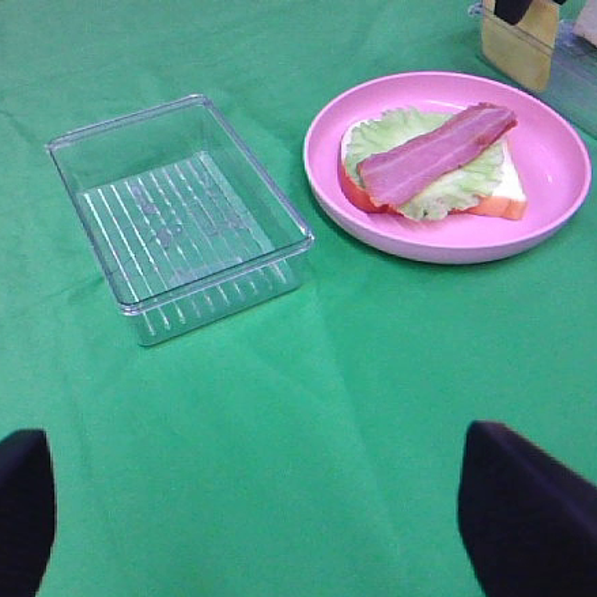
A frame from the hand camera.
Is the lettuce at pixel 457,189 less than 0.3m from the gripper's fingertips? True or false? false
